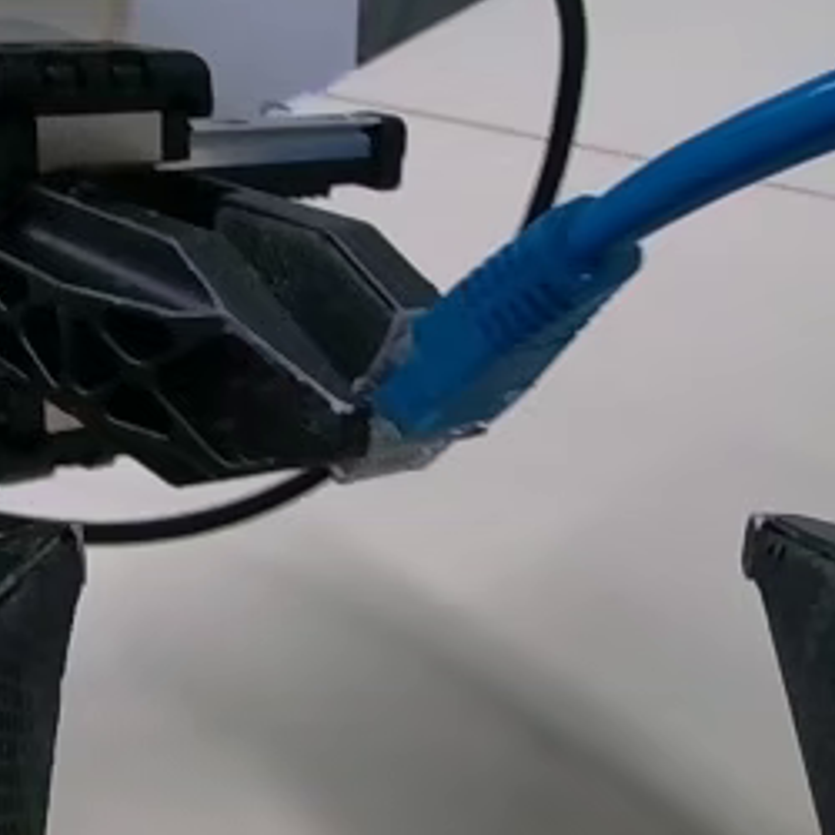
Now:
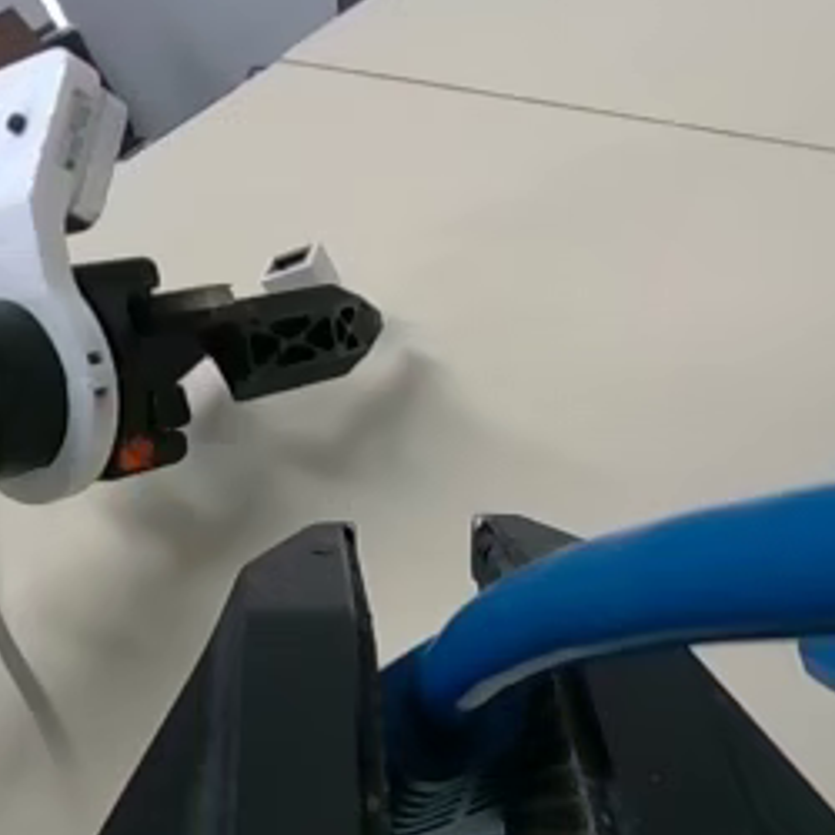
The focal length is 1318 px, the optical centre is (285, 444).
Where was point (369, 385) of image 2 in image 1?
hidden
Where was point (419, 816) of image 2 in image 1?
on the gripper
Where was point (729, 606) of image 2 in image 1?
on the gripper
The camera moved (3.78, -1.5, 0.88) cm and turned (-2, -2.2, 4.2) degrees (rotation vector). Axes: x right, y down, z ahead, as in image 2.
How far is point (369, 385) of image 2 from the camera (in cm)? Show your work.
In image 1: hidden, so can't triangulate
Depth ≈ 42.5 cm
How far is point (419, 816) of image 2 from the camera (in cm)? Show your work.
In image 1: it moves with the camera, so can't triangulate
Depth ≈ 8.3 cm
